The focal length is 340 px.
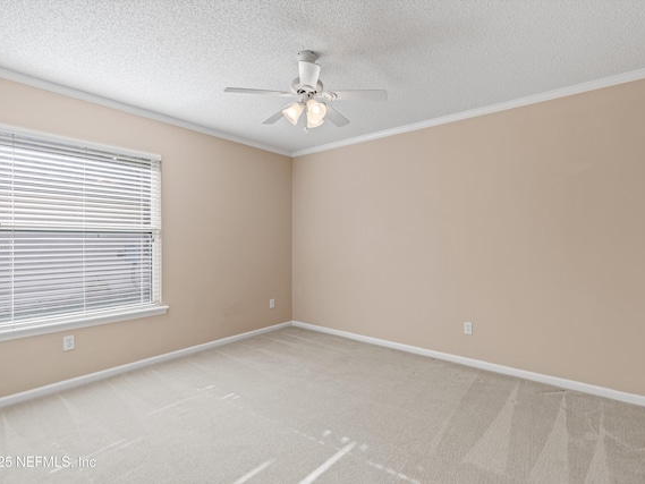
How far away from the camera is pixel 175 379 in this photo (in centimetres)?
309

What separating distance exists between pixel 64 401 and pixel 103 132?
2240mm

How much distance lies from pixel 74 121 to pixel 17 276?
1318mm

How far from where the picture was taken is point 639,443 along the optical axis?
2.01 m

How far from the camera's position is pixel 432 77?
2612mm

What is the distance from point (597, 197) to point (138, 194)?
4037 millimetres

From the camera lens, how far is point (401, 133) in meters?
3.79

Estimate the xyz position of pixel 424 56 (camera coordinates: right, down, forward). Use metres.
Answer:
(0.70, -1.27, 2.31)

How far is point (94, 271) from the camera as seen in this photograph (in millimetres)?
3127

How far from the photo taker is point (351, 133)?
13.1 ft

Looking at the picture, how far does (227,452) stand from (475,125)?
11.0ft

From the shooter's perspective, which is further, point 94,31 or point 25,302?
point 25,302

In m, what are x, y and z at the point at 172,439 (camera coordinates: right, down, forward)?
(-0.93, 1.23, 2.17)

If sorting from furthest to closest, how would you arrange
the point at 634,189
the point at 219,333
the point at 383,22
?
the point at 219,333 > the point at 634,189 > the point at 383,22

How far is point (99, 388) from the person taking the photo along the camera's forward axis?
290 centimetres

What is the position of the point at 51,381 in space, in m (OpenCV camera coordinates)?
(-2.17, 1.12, 2.83)

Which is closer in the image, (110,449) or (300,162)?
(110,449)

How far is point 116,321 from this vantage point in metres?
3.21

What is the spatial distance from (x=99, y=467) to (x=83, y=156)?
2415 mm

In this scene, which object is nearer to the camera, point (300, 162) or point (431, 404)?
point (431, 404)

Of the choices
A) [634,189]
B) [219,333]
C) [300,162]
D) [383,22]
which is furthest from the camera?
[300,162]

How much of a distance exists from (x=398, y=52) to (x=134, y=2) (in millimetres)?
1562

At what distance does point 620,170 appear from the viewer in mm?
2537
